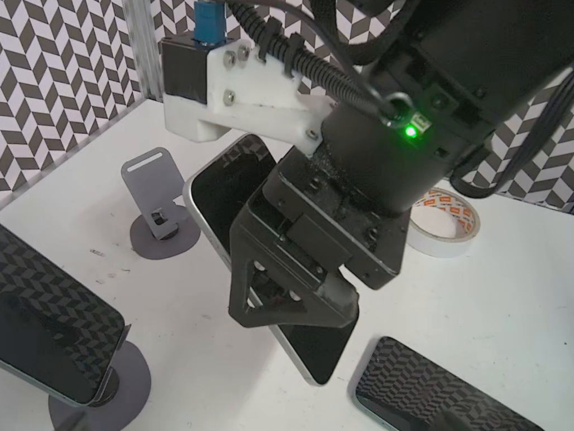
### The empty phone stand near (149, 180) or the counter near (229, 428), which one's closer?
counter

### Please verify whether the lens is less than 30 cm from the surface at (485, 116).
Yes

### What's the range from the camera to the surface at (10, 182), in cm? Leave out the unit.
48.4

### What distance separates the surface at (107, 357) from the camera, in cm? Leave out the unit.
27.2

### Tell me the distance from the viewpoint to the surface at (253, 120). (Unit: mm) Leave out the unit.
175

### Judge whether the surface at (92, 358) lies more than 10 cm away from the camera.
Yes

